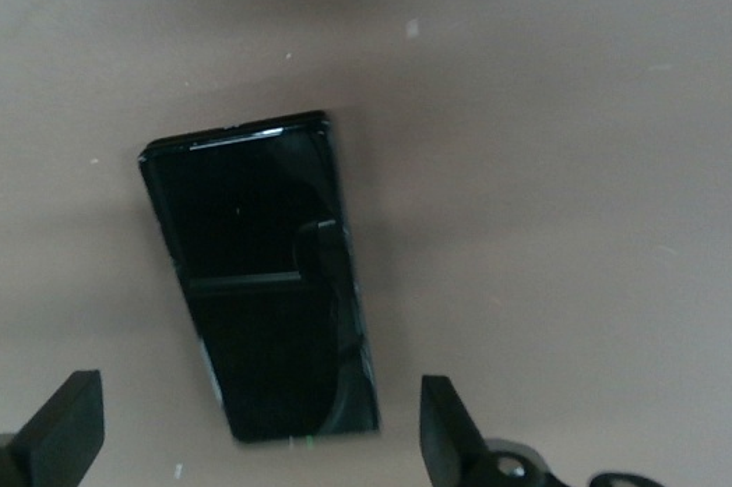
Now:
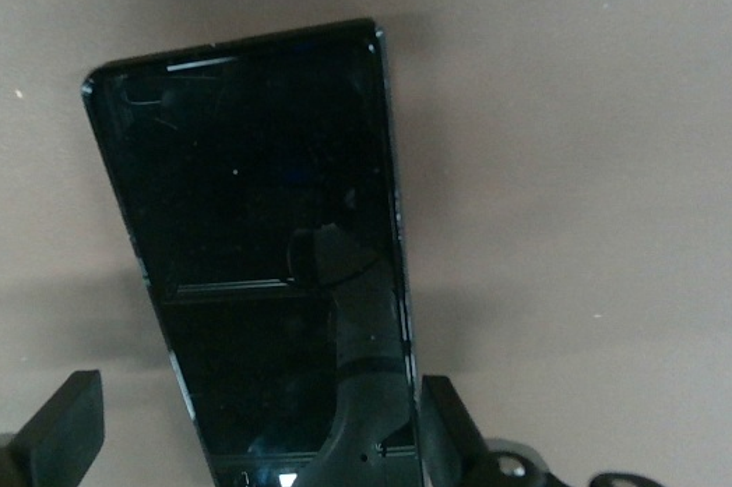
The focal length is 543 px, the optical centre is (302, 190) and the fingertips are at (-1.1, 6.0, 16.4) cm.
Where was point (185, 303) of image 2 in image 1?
[206, 296]
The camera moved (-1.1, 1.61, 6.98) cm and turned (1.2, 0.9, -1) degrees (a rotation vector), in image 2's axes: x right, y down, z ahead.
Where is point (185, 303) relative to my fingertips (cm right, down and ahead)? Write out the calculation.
In image 1: (206, 296)
Lens distortion: small, but there's too little parallax to triangulate reliably
Depth by eye ≈ 14.6 cm
Right of the camera = (x - centre x) * depth / focal length = (185 - 302) * 14.6 / 543 = -3.1 cm
Down from the camera = (y - centre y) * depth / focal length = (303 - 190) * 14.6 / 543 = 3.0 cm
From the fingertips = (right, down, depth) - fingertips = (-3.1, 3.0, 14.6) - (-1.1, 6.0, 16.4) = (-2.0, -3.0, -1.8) cm
If I closed now, would that point be between the fingertips? no
